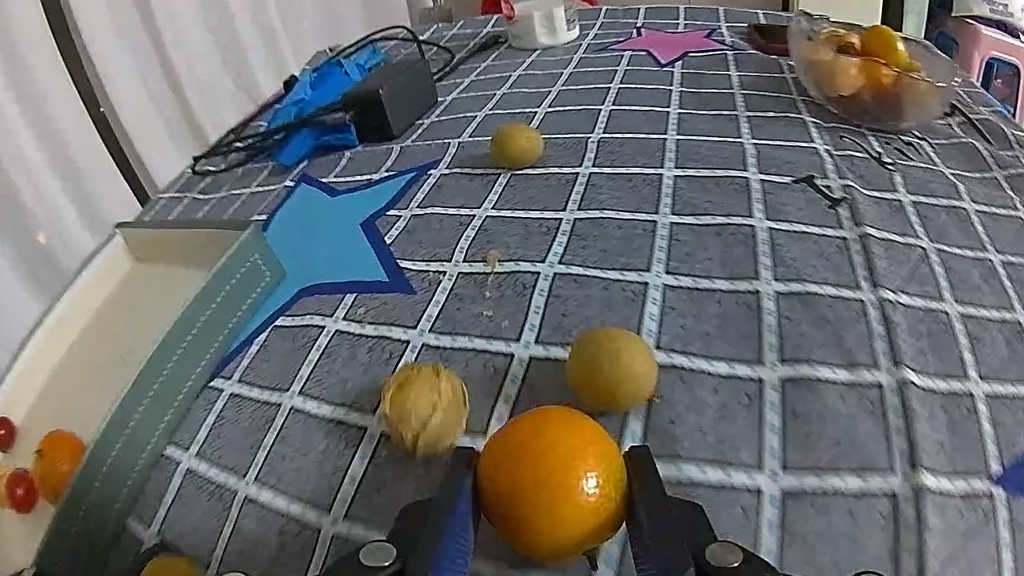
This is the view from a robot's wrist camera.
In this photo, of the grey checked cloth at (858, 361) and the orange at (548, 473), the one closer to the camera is the orange.
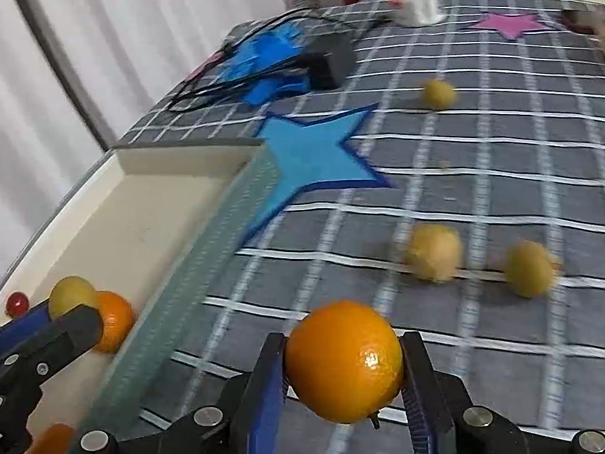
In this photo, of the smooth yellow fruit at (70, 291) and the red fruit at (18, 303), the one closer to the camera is the smooth yellow fruit.
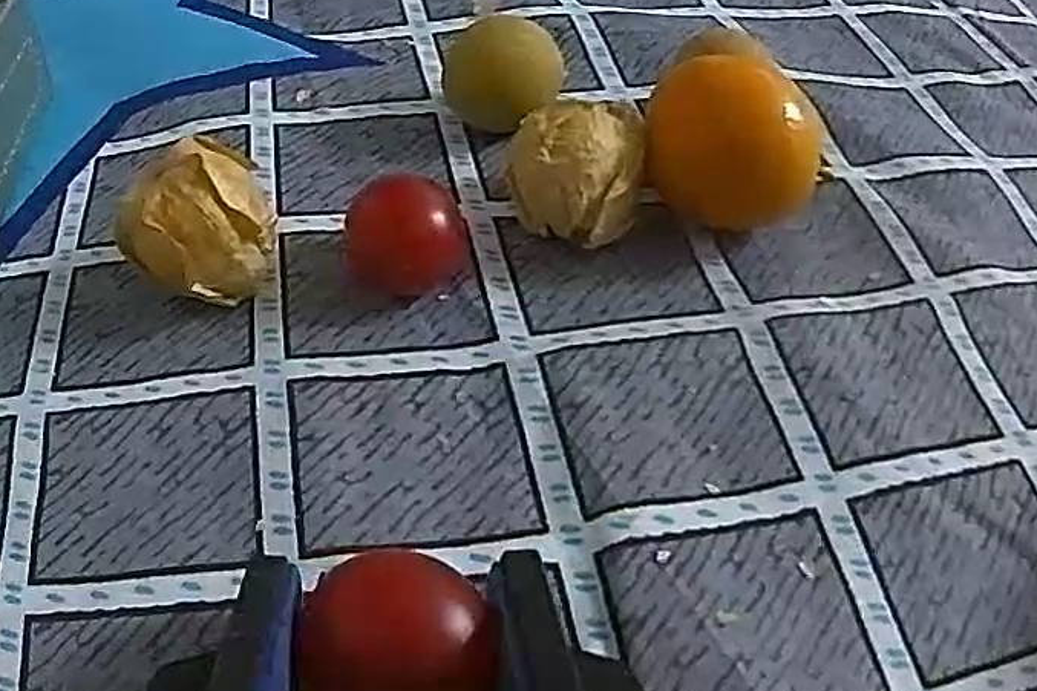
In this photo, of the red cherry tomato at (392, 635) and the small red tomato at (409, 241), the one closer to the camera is the red cherry tomato.
